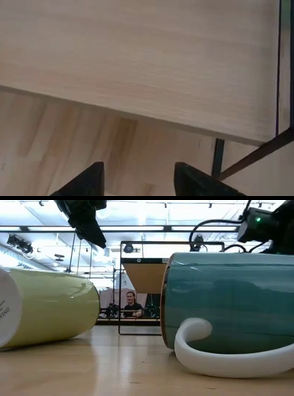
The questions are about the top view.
| TCP delta to the stand at (x=105, y=65) | Left 2.6 centimeters, up 4.0 centimeters, forward 12.7 centimeters. |
